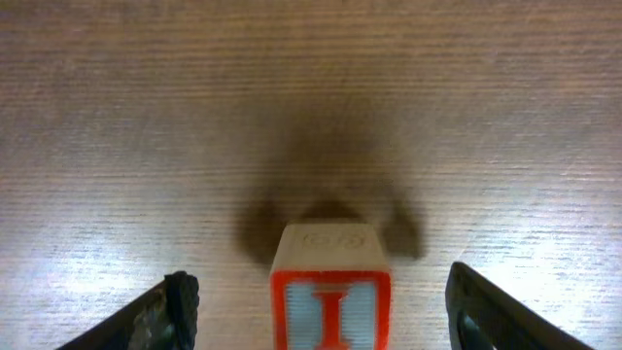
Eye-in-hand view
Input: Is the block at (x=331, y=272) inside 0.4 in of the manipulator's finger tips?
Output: no
